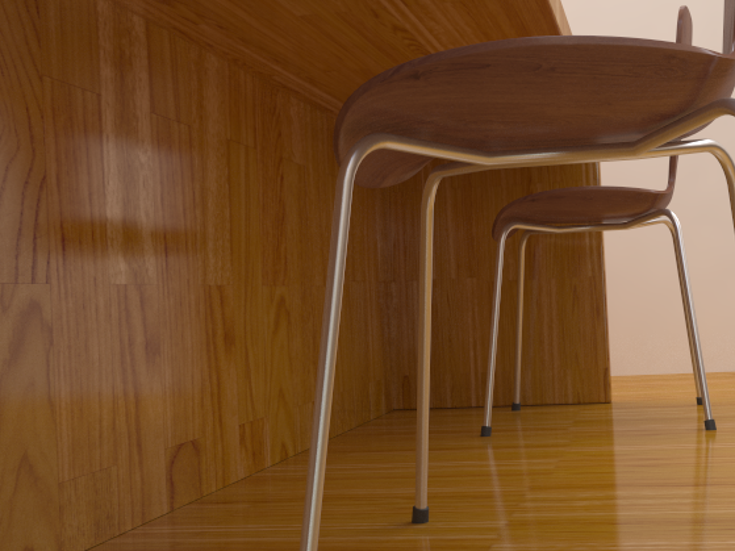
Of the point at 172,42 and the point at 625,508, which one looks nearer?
the point at 625,508

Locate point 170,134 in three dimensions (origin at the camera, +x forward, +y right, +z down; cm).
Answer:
(140, -23, -17)

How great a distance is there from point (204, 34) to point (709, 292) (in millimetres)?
1950

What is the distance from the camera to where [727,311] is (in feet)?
9.82

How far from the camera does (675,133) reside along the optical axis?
87 cm

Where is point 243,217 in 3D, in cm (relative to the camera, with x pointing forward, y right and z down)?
(162, -17, -8)

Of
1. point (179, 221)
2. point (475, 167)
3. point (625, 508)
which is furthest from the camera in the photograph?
point (179, 221)

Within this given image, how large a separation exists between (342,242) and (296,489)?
684mm

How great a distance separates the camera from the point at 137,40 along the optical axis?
1.32 metres

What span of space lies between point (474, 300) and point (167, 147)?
112 cm

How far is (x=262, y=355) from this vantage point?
167 centimetres

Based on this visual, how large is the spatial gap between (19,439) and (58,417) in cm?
7

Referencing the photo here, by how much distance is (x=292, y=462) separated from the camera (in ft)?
5.60

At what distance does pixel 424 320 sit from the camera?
1.15 metres

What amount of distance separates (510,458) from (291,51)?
63 centimetres

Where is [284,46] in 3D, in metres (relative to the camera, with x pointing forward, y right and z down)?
(1.50, -0.10, -0.29)

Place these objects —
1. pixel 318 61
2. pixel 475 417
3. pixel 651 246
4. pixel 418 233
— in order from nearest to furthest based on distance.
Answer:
pixel 318 61 < pixel 475 417 < pixel 418 233 < pixel 651 246

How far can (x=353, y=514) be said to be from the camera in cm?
125

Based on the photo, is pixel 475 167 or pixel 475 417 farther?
pixel 475 417

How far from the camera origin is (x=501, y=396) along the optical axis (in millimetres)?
2371

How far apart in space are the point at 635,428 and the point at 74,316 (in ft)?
3.42

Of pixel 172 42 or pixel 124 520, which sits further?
pixel 172 42

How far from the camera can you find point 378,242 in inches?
93.4
